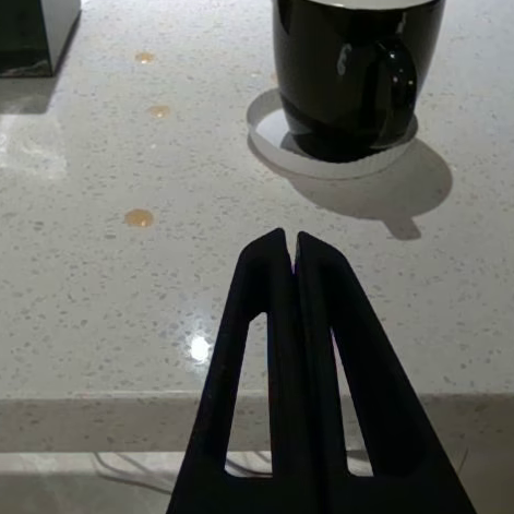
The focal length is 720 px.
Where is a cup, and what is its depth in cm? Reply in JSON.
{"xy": [358, 44], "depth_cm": 34.6}
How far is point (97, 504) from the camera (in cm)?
119.1
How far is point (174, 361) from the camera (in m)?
0.30
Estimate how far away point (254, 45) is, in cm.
53.4
